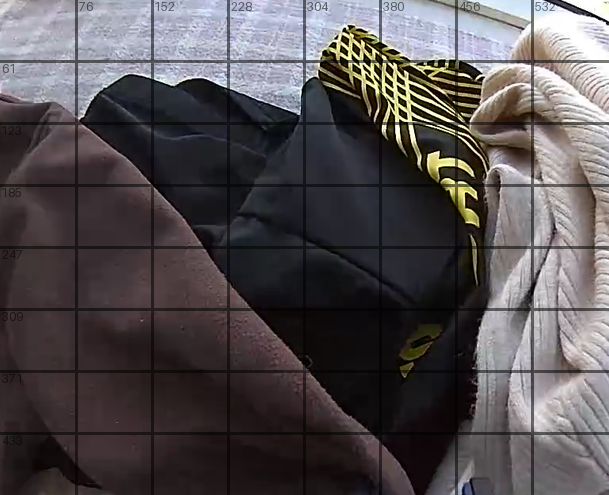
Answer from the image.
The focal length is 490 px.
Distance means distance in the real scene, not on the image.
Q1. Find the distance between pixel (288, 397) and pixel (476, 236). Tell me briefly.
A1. The distance is about 112 mm.

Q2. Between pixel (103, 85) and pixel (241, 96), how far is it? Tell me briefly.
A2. Estimated: 118 mm.

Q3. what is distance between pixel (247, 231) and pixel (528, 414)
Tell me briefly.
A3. Just about 124 mm.

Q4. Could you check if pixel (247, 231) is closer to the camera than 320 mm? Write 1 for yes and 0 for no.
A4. 1

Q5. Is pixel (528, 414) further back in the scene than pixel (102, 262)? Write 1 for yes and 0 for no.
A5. 0

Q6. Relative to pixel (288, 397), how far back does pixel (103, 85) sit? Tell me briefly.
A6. Pixel (103, 85) is 211 mm farther back.

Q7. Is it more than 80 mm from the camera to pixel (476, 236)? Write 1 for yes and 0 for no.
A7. 1

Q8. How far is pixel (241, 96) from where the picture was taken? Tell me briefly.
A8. 294 mm.

